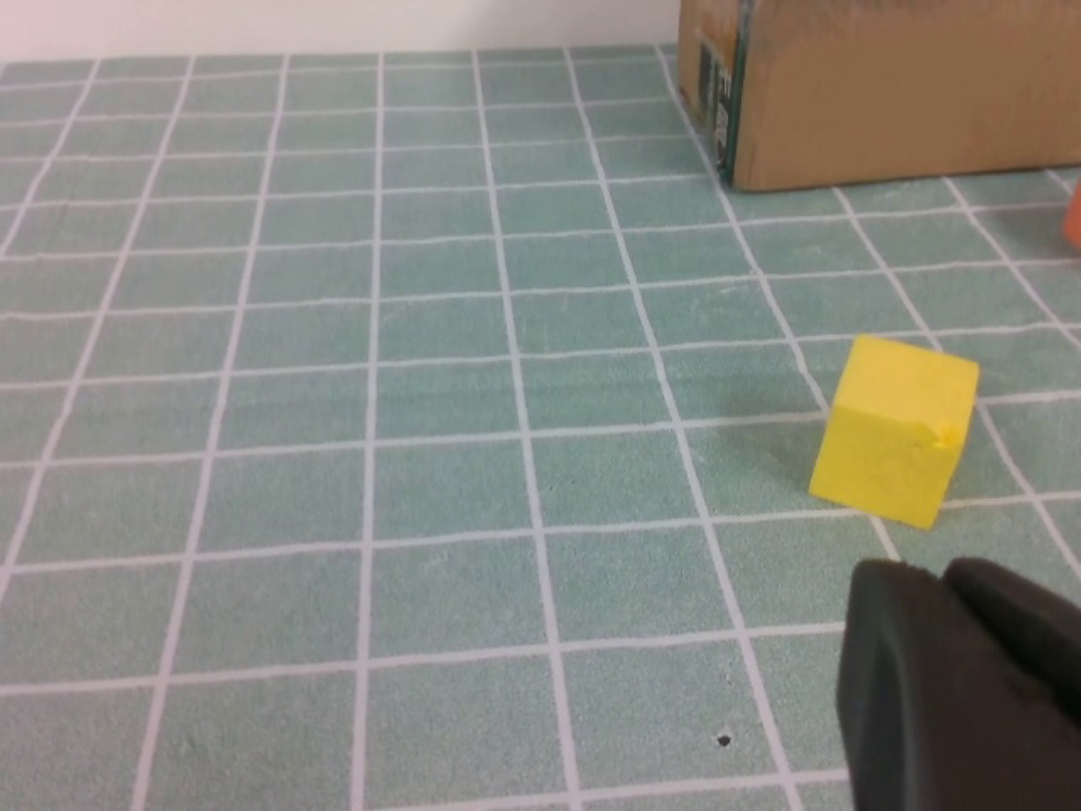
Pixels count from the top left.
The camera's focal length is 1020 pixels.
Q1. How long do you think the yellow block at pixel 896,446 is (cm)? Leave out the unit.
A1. 4.9

